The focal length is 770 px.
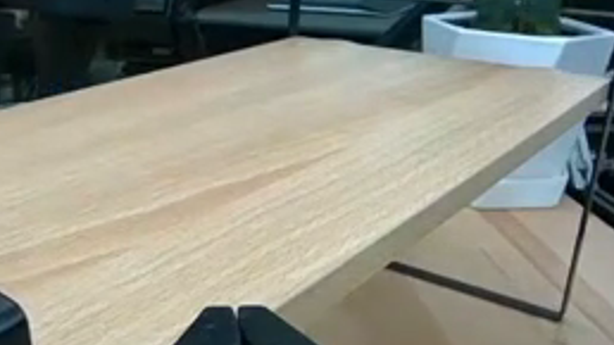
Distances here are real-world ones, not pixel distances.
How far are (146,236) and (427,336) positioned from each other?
291 mm

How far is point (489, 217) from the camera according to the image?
651 mm

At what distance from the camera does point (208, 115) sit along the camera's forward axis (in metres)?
0.330

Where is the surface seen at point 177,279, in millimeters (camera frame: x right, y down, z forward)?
(-32, 26, 185)

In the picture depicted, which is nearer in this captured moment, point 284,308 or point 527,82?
point 284,308

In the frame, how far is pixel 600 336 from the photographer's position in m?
0.483

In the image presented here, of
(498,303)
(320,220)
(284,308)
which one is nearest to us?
(284,308)

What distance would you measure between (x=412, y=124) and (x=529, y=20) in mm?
316

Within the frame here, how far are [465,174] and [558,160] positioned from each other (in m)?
0.428

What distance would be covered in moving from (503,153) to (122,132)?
0.143 metres

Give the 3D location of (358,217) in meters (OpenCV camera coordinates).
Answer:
(0.014, 0.013, 0.232)

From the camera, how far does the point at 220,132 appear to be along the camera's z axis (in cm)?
30.9

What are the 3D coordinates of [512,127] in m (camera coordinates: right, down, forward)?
(0.082, -0.018, 0.338)

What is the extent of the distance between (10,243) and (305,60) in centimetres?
27.6

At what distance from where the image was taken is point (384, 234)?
22.3 cm

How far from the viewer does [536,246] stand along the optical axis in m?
0.601

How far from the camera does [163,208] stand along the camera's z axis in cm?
22.8

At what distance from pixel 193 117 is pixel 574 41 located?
354 millimetres

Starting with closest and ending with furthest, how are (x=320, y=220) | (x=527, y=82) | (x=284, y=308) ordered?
(x=284, y=308) → (x=320, y=220) → (x=527, y=82)

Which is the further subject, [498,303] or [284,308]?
[498,303]

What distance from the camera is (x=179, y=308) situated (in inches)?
6.76

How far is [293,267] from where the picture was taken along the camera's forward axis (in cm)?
19.7
